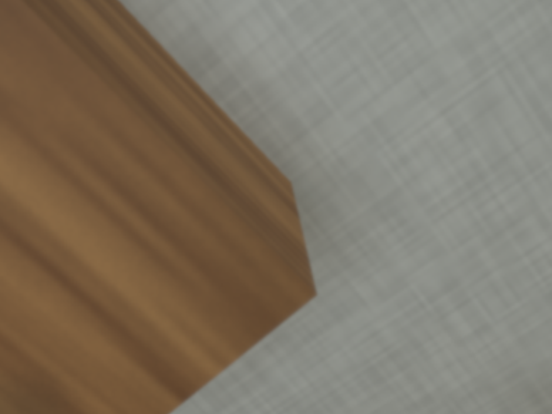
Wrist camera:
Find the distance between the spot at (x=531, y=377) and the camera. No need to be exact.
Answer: 17 cm
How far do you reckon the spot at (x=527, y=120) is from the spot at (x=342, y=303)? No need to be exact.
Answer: 5 cm
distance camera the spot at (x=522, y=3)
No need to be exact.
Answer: 14 cm
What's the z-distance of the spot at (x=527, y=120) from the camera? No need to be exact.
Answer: 15 cm
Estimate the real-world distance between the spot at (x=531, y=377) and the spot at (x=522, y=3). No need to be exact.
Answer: 9 cm
